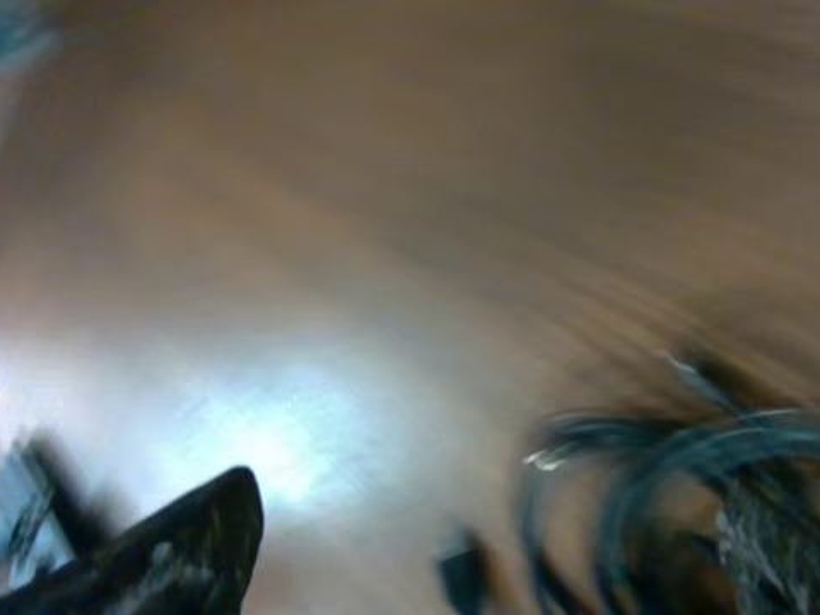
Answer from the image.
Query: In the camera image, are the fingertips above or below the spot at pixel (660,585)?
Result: In the camera image, the fingertips are above the spot at pixel (660,585).
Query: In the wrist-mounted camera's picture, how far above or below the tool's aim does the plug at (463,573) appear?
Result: Moving 16.8 cm down aligns it.
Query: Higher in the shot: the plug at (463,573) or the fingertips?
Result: In the shot, the fingertips appear higher than the plug at (463,573).
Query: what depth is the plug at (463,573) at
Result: Maybe 27.9 cm.
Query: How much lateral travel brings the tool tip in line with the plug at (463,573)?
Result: 1.7 cm to the left, roughly.
